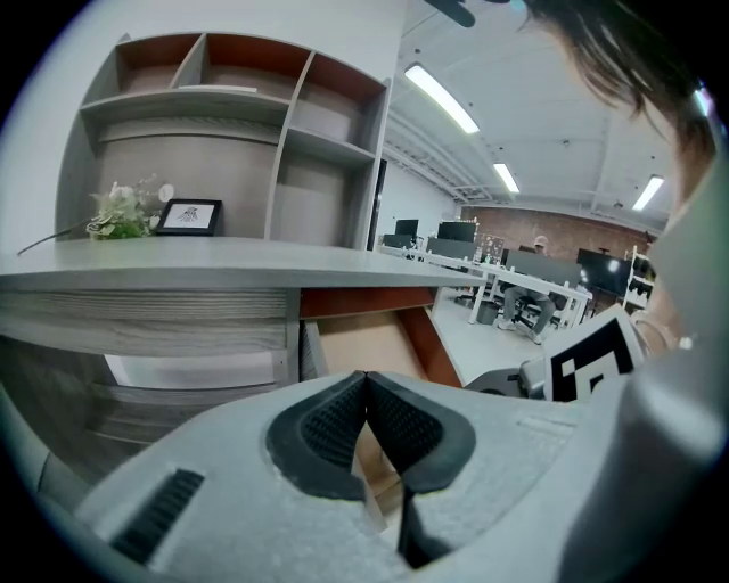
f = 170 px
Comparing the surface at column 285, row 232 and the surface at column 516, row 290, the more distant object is the surface at column 516, row 290.
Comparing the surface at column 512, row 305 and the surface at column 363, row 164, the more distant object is the surface at column 512, row 305.
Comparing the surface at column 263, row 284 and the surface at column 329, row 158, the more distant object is the surface at column 329, row 158.
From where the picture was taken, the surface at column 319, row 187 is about 488 millimetres away.
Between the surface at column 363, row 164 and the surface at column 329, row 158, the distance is 106 millimetres.
